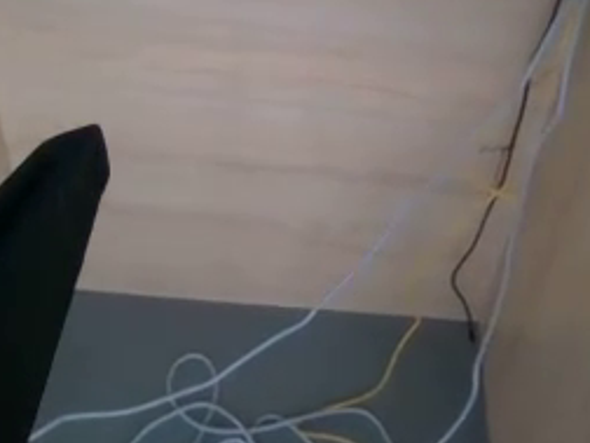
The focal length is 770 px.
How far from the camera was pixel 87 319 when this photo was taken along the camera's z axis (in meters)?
1.28

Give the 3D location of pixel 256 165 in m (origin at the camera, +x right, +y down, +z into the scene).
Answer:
(-0.048, -0.078, 1.091)

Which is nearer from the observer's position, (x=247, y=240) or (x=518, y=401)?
(x=518, y=401)

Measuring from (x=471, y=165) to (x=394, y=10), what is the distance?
256 millimetres

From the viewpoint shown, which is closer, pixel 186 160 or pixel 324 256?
pixel 186 160

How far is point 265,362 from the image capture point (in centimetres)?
123.3

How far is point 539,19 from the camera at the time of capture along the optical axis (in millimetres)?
900

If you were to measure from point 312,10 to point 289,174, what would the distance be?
0.26 m

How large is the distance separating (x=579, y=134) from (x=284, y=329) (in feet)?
1.93

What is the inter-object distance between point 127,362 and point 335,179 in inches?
17.16

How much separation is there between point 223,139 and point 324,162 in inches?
5.57

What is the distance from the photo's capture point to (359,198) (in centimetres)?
112.1

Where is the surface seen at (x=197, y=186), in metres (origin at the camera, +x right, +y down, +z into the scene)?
(-0.133, -0.050, 1.126)

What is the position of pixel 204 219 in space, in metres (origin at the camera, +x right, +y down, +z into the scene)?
(-0.127, -0.003, 1.172)

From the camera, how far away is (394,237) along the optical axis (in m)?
1.17

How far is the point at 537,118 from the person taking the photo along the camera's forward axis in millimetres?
964

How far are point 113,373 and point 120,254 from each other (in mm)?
180

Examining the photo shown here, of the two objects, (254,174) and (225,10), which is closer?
(225,10)

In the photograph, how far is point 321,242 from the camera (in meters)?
1.19

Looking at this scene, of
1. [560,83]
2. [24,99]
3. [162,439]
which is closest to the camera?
[560,83]

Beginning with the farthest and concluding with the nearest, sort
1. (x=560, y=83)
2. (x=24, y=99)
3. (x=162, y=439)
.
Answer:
(x=162, y=439), (x=24, y=99), (x=560, y=83)

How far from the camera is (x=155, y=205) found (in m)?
1.16

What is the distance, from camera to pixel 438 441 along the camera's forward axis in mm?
1159
